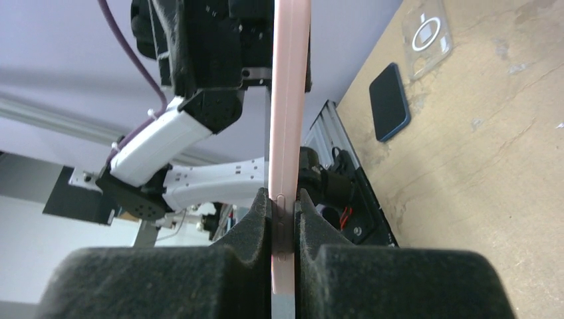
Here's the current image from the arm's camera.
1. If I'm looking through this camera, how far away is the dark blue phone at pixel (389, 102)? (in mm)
About 497 millimeters
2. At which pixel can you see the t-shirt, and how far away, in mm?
Not in this picture
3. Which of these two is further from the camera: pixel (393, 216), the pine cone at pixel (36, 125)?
No pine cone in this image
